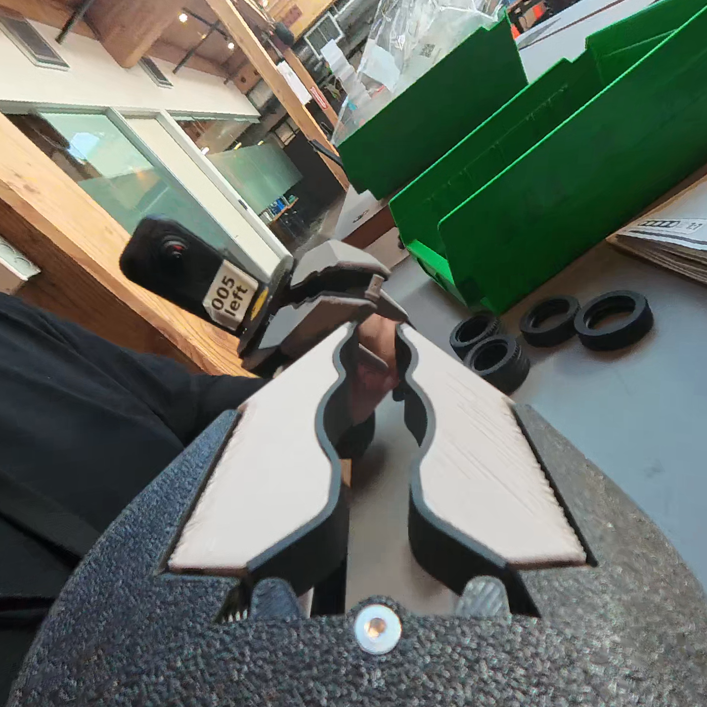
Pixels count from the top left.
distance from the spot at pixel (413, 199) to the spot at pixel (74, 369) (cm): 38.2
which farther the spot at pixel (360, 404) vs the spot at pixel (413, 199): spot at pixel (413, 199)
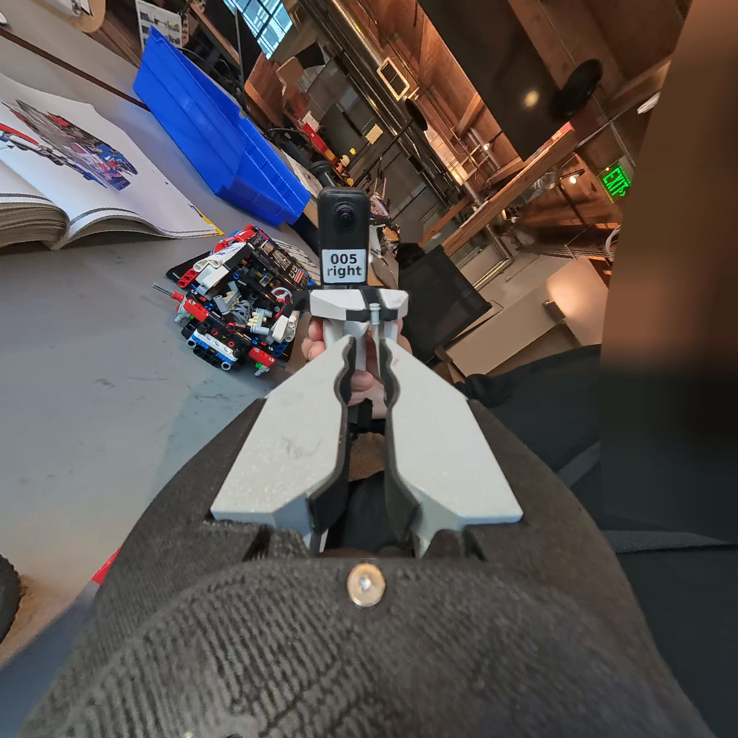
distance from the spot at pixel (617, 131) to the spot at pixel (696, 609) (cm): 453.8
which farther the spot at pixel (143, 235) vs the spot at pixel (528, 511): spot at pixel (143, 235)
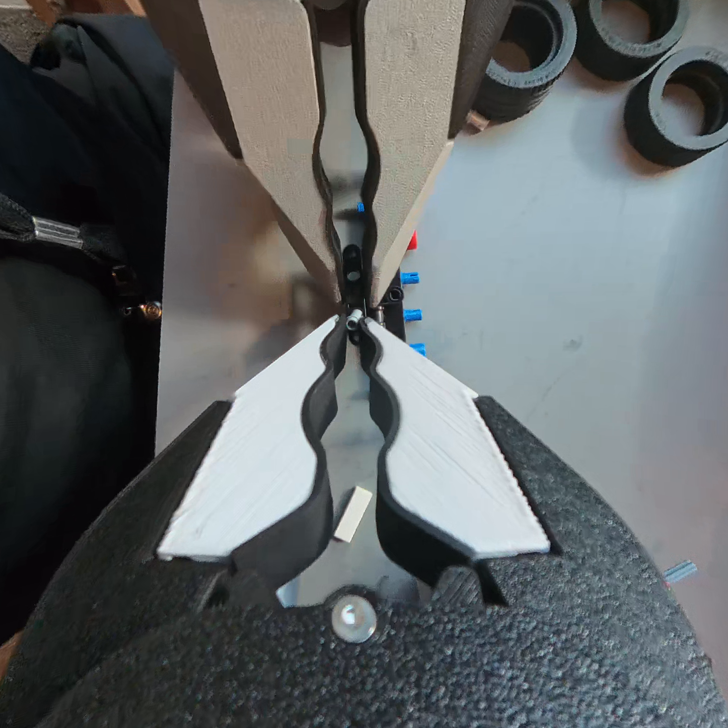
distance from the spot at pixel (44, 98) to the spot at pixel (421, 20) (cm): 19.8
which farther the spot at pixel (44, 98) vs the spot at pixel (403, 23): spot at pixel (44, 98)
